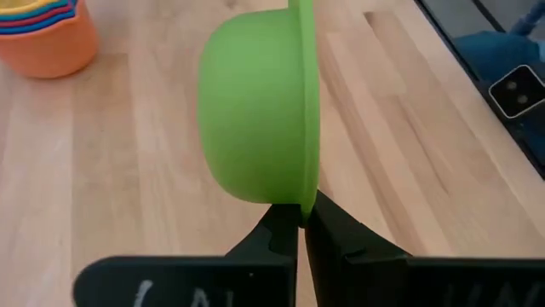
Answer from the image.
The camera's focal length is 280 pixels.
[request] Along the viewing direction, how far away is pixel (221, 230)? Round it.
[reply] 21 cm
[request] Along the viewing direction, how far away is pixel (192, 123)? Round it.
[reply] 24 cm
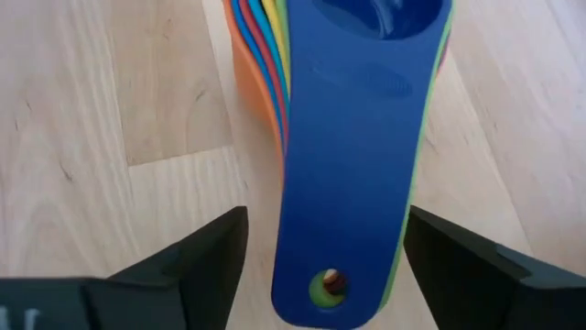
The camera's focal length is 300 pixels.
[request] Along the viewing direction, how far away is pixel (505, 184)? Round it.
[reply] 16 cm
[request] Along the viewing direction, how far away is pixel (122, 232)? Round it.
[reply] 12 cm
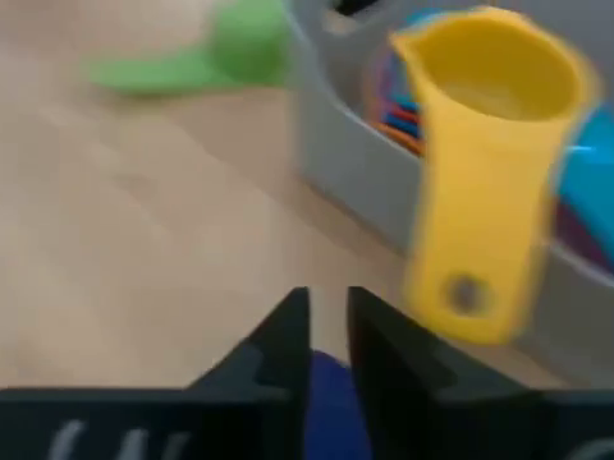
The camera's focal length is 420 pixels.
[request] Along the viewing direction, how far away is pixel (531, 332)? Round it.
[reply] 15 cm
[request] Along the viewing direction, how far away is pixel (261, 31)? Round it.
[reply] 23 cm
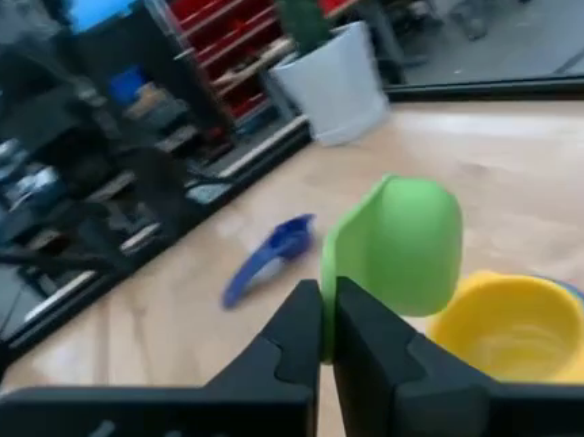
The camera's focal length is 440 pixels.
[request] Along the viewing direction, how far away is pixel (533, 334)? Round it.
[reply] 20 cm
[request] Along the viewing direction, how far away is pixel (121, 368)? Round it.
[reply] 46 cm
